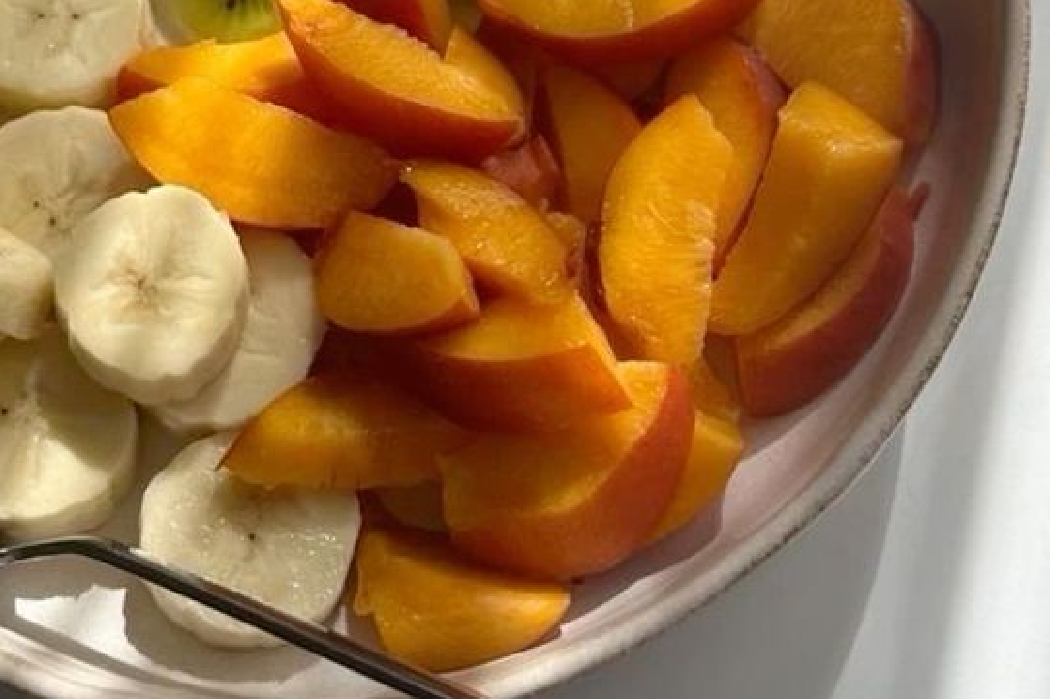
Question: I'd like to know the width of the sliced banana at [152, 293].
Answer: 3.0 centimeters

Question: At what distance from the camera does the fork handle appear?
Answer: 49.5 centimeters

